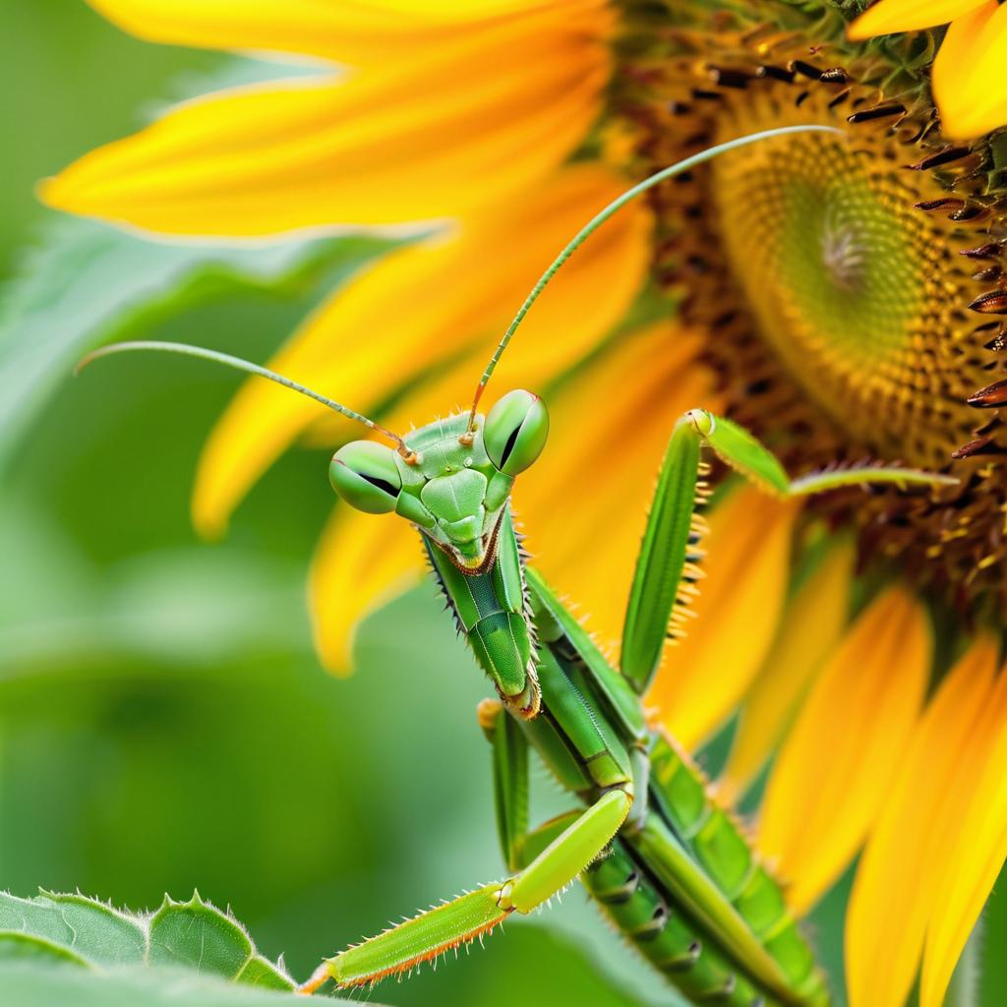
**Question:** What's the camera depth reading for the yellow sunflower petal at (354, 141) (centimetres)?
**Answer:** 12.5 centimetres

**Question:** Give the depth of pixel (290, 214) relative to the camera. Give it in centimetres.
**Answer:** 12.6 centimetres

**Question:** Along the viewing direction, how far away is pixel (335, 778) (centimetres)?
**Answer:** 15.9 centimetres

**Question:** how much deeper in the frame is pixel (134, 749) than pixel (207, 253)
Give it in centimetres.
**Answer:** 3.2 centimetres

